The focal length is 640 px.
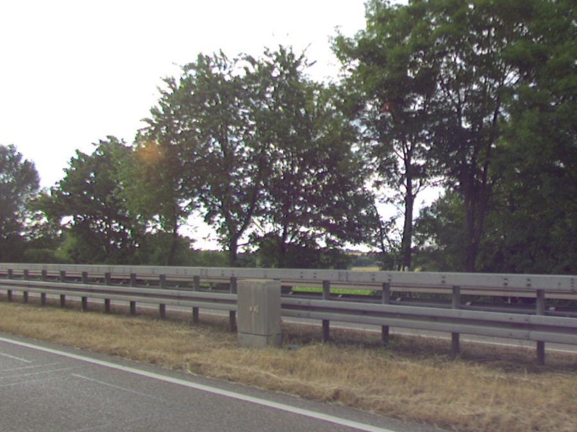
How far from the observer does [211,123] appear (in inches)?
1148

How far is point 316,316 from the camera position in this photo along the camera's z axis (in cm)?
1027

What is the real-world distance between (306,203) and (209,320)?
16.6 m

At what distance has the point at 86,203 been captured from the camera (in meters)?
45.8

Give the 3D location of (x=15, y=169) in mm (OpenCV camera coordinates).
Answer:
(-23301, -3827, 59069)

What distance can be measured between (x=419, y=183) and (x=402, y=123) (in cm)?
319

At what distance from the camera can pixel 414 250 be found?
2564 cm

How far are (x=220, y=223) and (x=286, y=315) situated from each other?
25.7 meters

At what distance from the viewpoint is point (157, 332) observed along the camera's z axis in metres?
12.9

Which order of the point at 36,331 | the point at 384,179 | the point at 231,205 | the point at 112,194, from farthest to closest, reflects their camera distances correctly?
the point at 112,194 → the point at 231,205 → the point at 384,179 → the point at 36,331

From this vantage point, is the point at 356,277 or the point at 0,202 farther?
the point at 0,202

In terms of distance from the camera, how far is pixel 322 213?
102 ft

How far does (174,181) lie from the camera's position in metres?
30.8

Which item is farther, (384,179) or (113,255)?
(113,255)

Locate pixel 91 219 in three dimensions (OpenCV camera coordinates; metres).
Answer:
(-13.20, 0.29, 45.55)

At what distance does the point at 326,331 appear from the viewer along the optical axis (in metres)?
12.1

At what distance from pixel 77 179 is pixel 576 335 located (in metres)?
41.1

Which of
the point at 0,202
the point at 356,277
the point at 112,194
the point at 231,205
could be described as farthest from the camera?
the point at 0,202

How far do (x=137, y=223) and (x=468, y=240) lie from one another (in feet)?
76.7

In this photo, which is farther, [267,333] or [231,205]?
[231,205]

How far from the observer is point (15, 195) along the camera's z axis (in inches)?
2266

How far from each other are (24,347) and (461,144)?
49.7 feet

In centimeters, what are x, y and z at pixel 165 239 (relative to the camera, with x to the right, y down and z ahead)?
(-708, 139, 3865)
